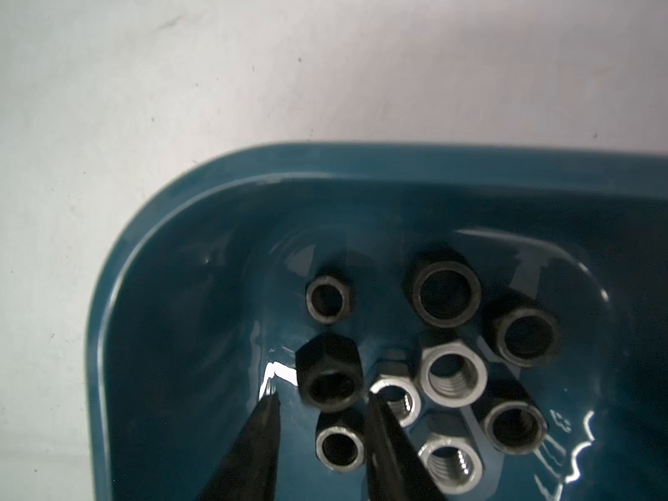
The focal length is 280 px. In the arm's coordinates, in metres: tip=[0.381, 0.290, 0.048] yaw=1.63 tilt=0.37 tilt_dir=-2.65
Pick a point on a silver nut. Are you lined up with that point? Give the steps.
Silver nut: pixel (454, 388)
Spot straight below the gripper: (333, 387)
Error right in the image ≈ 0.045 m
Error up in the image ≈ 0.001 m
Image right, in the arm's axes = (cos(yaw), sin(yaw)) = (cos(1.63), sin(1.63)) = (-0.059, 0.998)
Image up, in the arm's axes = (-sin(yaw), cos(yaw)) = (-0.998, -0.059)
Move = error right · image right + error up · image up = 0.045 · (-0.059, 0.998) + 0.001 · (-0.998, -0.059) = (-0.004, 0.045) m
Target = tip + move = (0.381, 0.290) + (-0.004, 0.045) = (0.377, 0.335) m
Distance to move = √((-0.004)² + 0.045²) = 0.045 m
Lined up (within 0.02 m)? 0.045 ≥ 0.02, so no
